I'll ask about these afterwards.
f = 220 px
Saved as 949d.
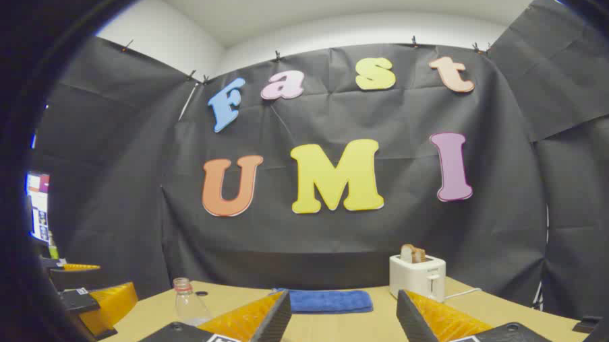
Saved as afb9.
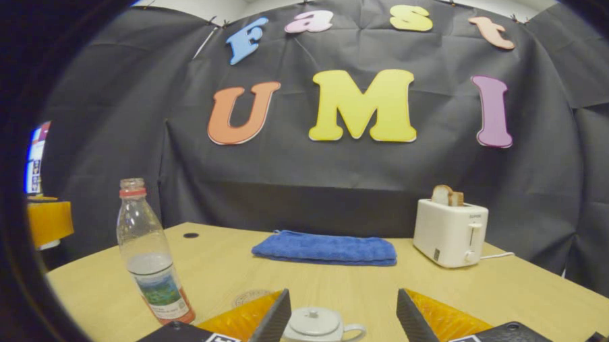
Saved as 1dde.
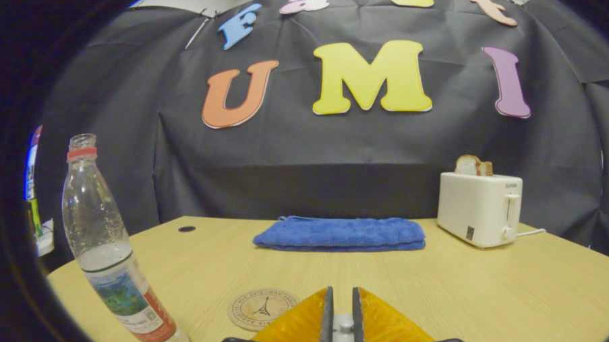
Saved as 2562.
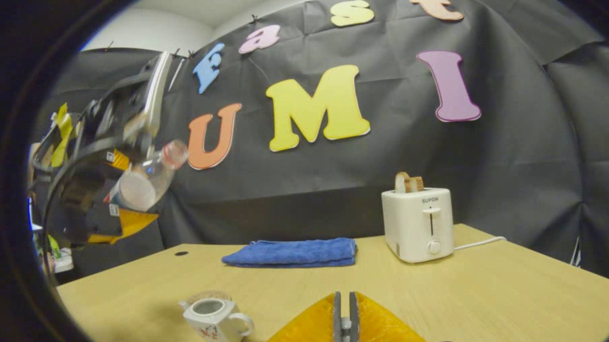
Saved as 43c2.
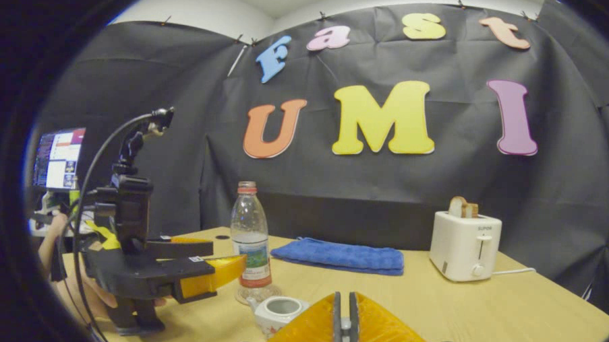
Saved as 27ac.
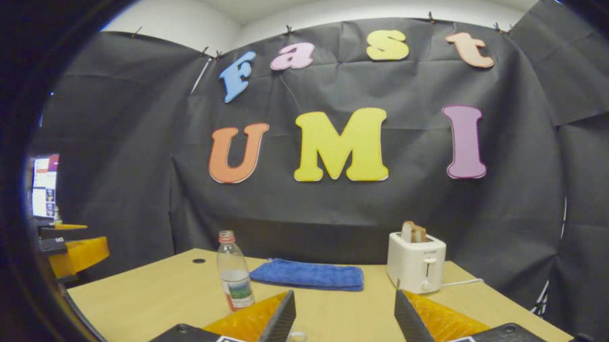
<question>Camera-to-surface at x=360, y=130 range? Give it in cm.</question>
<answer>77.8 centimetres.</answer>
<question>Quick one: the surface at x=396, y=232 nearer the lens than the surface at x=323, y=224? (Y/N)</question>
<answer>Y</answer>
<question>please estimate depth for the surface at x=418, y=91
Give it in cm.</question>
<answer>Looks like 72.6 centimetres.</answer>
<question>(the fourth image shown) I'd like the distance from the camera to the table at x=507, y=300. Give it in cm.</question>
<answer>Roughly 13.0 centimetres.</answer>
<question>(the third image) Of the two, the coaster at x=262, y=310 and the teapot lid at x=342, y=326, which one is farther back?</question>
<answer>The coaster is the farther one.</answer>
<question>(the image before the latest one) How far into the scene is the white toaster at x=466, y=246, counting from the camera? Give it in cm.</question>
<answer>Roughly 32.4 centimetres.</answer>
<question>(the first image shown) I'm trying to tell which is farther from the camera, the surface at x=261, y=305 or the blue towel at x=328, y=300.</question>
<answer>That's the blue towel at x=328, y=300.</answer>
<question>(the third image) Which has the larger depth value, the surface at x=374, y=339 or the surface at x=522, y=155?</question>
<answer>The surface at x=522, y=155 is farther.</answer>
